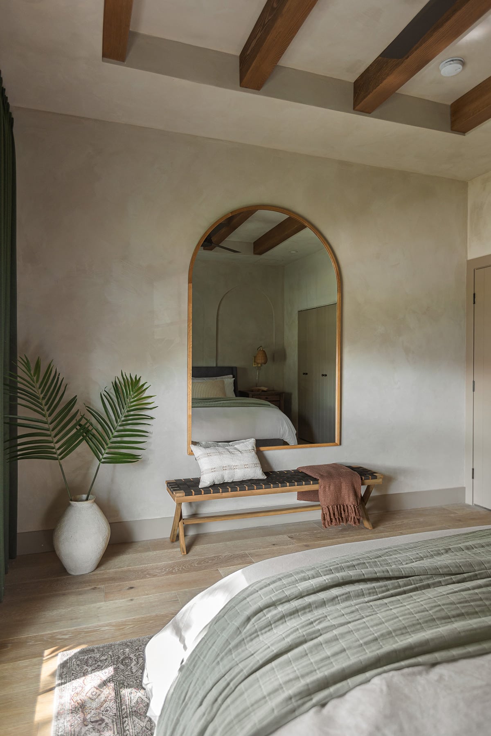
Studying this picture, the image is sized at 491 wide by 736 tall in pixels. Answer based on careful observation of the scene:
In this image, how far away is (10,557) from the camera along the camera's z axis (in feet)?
9.57

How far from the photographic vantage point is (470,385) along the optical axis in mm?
4156

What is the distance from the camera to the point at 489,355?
3957 mm

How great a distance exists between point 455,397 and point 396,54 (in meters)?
2.68

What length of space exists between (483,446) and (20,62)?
4.17 metres

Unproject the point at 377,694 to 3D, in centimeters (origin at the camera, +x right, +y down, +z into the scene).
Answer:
(26, 65, 97)

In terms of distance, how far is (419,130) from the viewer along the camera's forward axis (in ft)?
10.5

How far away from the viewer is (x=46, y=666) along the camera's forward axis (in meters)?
1.91

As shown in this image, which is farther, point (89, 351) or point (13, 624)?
point (89, 351)

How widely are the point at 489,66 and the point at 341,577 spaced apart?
2.97 m

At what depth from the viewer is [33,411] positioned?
2.93 meters

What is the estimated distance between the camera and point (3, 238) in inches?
97.5

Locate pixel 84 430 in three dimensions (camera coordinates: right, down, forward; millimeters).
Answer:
(-953, 369, 2857)

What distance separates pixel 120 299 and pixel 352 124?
1.90 meters

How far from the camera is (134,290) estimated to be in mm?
3215

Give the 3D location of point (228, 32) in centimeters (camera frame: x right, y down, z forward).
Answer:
(-9, -177, 255)

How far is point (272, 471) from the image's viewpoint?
139 inches

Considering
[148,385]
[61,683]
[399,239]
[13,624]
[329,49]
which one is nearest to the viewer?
[61,683]

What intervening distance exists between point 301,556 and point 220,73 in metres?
2.54

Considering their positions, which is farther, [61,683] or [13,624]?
[13,624]

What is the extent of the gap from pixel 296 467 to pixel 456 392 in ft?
5.33

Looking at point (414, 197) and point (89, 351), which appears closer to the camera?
point (89, 351)

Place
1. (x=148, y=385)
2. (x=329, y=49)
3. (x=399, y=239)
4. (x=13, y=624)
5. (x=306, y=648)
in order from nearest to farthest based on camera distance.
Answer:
(x=306, y=648), (x=13, y=624), (x=329, y=49), (x=148, y=385), (x=399, y=239)
